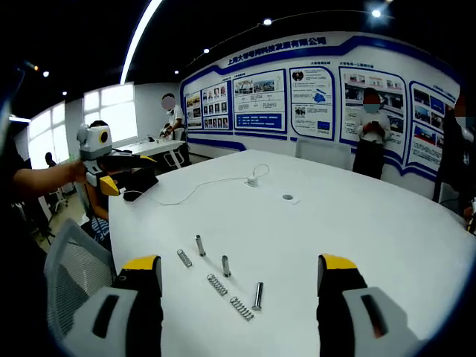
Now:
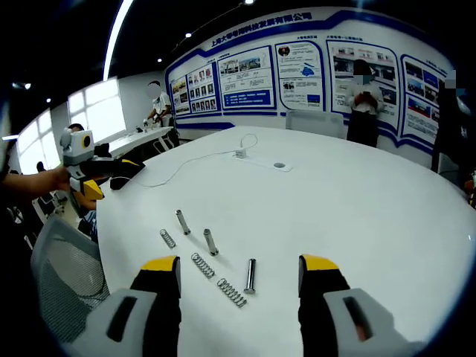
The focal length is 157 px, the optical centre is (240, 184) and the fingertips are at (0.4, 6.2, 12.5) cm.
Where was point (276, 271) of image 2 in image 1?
[280, 293]
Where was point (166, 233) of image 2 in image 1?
[182, 253]
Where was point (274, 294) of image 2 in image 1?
[278, 312]
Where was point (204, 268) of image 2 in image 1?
[218, 287]
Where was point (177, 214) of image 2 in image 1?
[196, 239]
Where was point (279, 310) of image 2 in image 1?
[283, 325]
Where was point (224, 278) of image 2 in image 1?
[236, 296]
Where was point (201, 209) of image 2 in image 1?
[216, 234]
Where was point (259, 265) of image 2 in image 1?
[266, 287]
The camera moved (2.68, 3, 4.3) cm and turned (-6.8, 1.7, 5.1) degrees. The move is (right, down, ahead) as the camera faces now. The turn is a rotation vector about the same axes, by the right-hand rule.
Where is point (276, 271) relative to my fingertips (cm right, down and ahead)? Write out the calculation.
Match in image 1: (280, 293)
Lens distortion: too large to triangulate
Depth by eye: about 21.5 cm
Right of the camera: about 5.6 cm
Down from the camera: about 13.8 cm
Offset = (right, down, depth) - fingertips = (5.6, 13.8, 21.5) - (0.4, 6.2, 12.5) = (5.2, 7.6, 9.0) cm
Is that point where the fingertips would close? no
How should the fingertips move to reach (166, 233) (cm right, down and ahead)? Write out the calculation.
Match in image 1: (182, 253)
Lens distortion: too large to triangulate
Depth by eye: about 29.5 cm
Right of the camera: about -15.8 cm
Down from the camera: about 10.6 cm
Offset = (right, down, depth) - fingertips = (-15.8, 10.6, 29.5) - (0.4, 6.2, 12.5) = (-16.2, 4.4, 17.0) cm
Is that point where the fingertips would close? no
